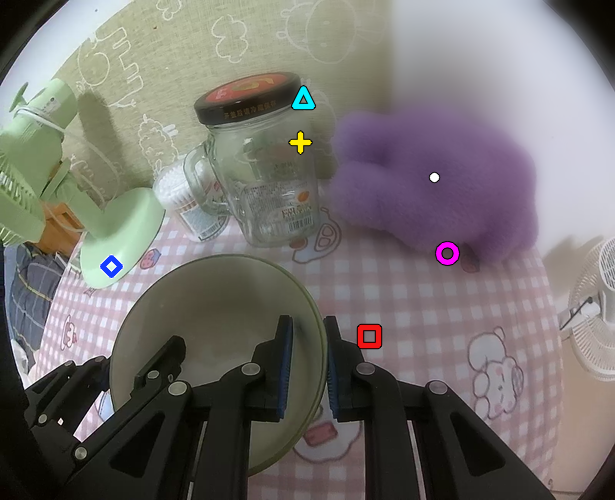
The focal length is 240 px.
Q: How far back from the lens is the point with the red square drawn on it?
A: 6.7 inches
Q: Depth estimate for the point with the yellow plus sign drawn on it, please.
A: 5.7 inches
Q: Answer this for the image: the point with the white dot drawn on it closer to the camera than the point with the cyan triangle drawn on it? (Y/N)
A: Y
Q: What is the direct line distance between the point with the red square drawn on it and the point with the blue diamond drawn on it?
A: 11.7 inches
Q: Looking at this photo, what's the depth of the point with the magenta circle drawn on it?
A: 7.7 inches
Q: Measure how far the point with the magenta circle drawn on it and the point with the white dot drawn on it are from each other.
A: 3.1 inches
